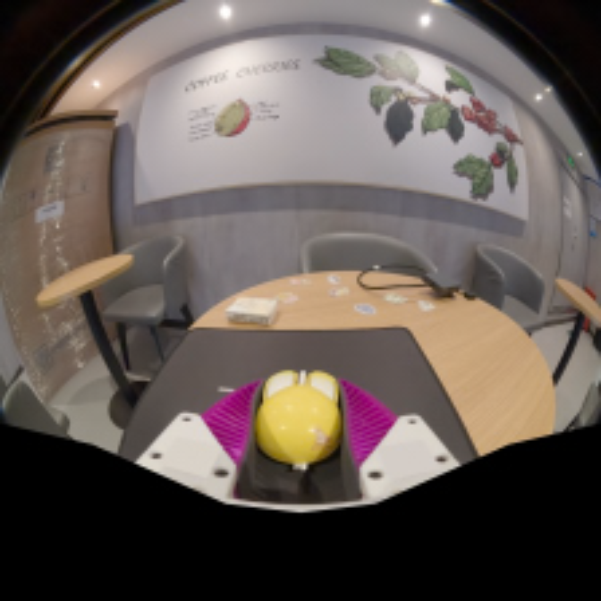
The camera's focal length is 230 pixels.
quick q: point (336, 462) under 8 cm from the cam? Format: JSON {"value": false}
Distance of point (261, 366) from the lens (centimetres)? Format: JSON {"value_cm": 22.9}
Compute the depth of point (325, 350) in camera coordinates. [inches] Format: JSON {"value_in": 10.0}
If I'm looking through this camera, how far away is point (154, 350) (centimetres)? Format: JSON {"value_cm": 147.7}
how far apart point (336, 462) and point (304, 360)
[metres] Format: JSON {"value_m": 0.119}
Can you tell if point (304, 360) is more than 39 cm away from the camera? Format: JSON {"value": false}
